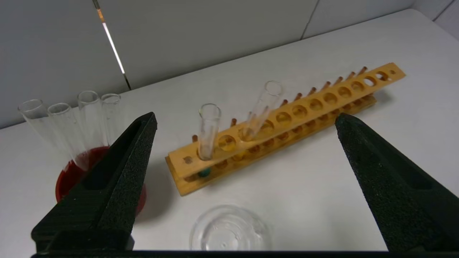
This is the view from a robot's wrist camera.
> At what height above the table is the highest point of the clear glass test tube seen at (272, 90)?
0.184 m.
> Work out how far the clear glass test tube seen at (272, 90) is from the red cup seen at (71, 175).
0.240 m.
